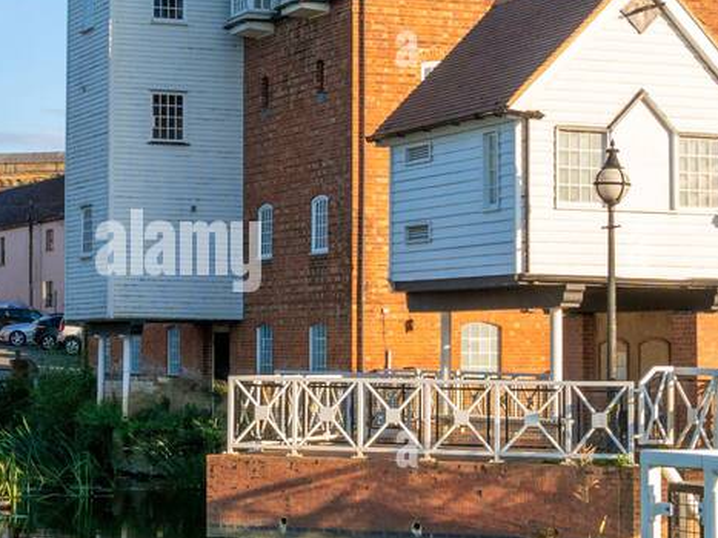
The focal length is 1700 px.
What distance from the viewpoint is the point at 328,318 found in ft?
107

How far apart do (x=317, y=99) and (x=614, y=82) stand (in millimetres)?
7634

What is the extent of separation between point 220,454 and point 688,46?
10141 mm

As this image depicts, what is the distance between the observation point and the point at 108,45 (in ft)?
116

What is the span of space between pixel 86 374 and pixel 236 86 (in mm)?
7051

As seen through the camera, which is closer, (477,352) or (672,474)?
(672,474)

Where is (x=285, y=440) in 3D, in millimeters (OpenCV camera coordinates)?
(-1060, 2461, 24414)

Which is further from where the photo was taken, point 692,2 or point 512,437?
point 692,2

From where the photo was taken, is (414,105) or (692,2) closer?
(414,105)

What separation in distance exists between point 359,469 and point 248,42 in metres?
14.7

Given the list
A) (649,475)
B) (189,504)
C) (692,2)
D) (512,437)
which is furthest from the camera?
(692,2)

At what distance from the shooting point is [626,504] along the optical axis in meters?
22.5

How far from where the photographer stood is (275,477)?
2412 centimetres

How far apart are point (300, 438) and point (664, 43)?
8896 millimetres

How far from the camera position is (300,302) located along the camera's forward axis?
33813 millimetres

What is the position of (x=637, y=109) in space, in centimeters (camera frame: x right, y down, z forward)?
(434, -250, 2753)

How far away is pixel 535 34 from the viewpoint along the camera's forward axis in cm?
2826

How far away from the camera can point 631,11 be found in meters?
27.5

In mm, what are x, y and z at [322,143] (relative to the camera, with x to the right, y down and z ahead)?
(-727, -2419, 33107)

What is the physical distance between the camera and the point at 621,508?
74.0 feet

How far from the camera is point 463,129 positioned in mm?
28091

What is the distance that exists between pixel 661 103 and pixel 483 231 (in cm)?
347

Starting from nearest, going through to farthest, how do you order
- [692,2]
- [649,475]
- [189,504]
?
[649,475] < [189,504] < [692,2]
